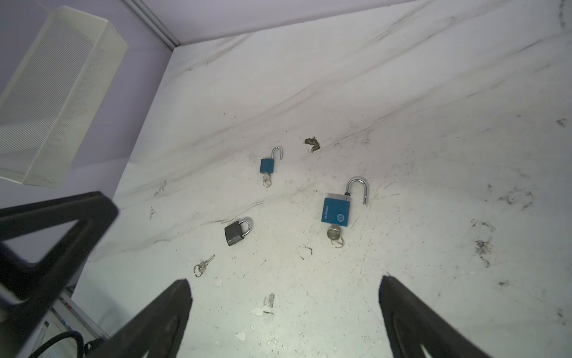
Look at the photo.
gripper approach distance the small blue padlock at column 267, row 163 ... 27.7 centimeters.
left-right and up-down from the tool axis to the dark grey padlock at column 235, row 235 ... Left: 7.8 centimeters, down: 15.9 centimeters.
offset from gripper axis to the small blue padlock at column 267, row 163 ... Left: 2.4 centimeters, down: 6.4 centimeters.
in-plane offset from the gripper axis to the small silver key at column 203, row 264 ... Left: 14.2 centimeters, down: 21.9 centimeters.
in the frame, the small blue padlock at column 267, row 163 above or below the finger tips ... Above.
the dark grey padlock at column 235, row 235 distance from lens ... 34.9 centimeters.
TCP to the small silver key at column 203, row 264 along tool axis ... 20.1 centimeters.
